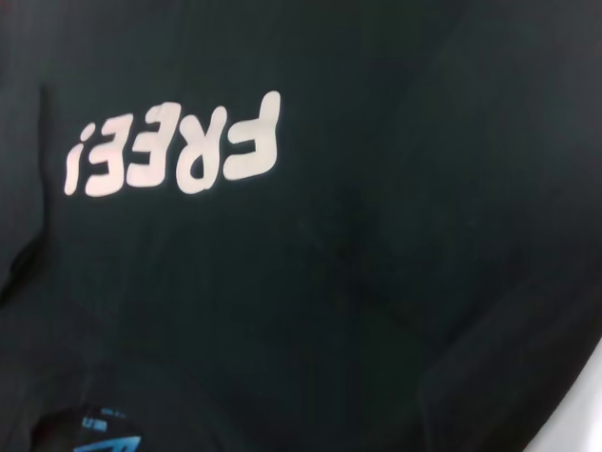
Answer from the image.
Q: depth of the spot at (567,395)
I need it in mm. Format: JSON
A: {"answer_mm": 186}
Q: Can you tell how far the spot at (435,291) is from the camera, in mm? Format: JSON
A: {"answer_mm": 220}
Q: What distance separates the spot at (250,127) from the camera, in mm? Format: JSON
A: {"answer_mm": 301}
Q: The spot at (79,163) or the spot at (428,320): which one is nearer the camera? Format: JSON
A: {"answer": "spot at (428,320)"}
